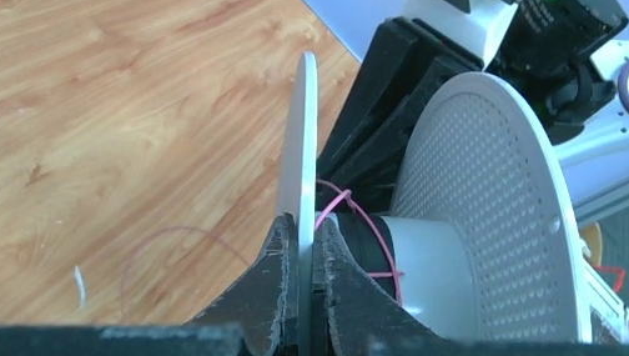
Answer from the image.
- the spot at (44, 158) distance to camera: 45 centimetres
- camera depth of the spot at (152, 108): 54 centimetres
- distance from camera to the spot at (396, 173): 30 centimetres
- the spot at (116, 275) distance from lens: 44 centimetres
